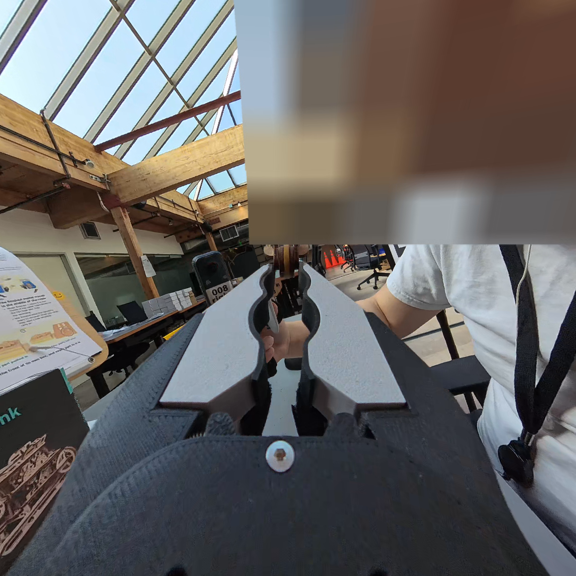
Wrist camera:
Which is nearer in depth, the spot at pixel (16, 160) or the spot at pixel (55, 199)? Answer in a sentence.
That's the spot at pixel (16, 160).
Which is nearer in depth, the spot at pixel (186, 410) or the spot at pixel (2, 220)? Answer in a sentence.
That's the spot at pixel (186, 410).
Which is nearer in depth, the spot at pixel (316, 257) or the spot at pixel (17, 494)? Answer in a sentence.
That's the spot at pixel (17, 494).
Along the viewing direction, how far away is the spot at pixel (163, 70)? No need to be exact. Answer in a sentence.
That's 4.4 m.
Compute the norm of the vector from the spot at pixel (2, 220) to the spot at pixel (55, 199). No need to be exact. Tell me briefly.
0.9 m or so.
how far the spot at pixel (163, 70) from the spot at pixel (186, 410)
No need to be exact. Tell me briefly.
6.2 m
